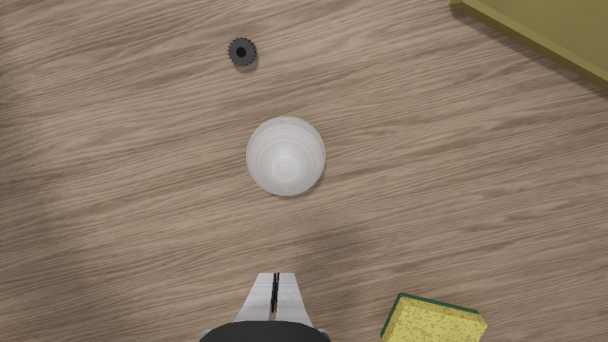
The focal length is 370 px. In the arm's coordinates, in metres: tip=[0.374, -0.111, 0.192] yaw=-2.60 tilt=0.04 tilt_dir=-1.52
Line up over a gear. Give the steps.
Gear: at (236, 52)
Where the gripper would land: (283, 184)
Error right in the picture ≈ -0.038 m
Error up in the picture ≈ 0.096 m
Picture right, in the arm's axes = (cos(yaw), sin(yaw)) = (cos(-2.60), sin(-2.60)) = (-0.857, -0.516)
Picture up, in the arm's axes = (-sin(yaw), cos(yaw)) = (0.516, -0.857)
Move = error right * picture right + error up * picture up = -0.038 * (-0.857, -0.516) + 0.096 * (0.516, -0.857) = (0.082, -0.063) m
Target = tip + move = (0.374, -0.111) + (0.082, -0.063) = (0.456, -0.174) m
Length of the move = sqrt(0.082^2 + (-0.063)^2) = 0.103 m
Lined up already (within 0.02 m)? 0.103 >= 0.02, so no
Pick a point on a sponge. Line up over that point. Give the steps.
Sponge: at (431, 321)
Where the gripper would land: (283, 184)
Error right in the picture ≈ 0.154 m
Error up in the picture ≈ -0.169 m
Picture right, in the arm's axes = (cos(yaw), sin(yaw)) = (cos(-2.60), sin(-2.60)) = (-0.857, -0.516)
Picture up, in the arm's axes = (-sin(yaw), cos(yaw)) = (0.516, -0.857)
Move = error right * picture right + error up * picture up = 0.154 * (-0.857, -0.516) + (-0.169) * (0.516, -0.857) = (-0.219, 0.065) m
Target = tip + move = (0.374, -0.111) + (-0.219, 0.065) = (0.155, -0.046) m
Length of the move = sqrt((-0.219)^2 + 0.065^2) = 0.228 m
Lined up already (within 0.02 m)? 0.228 >= 0.02, so no
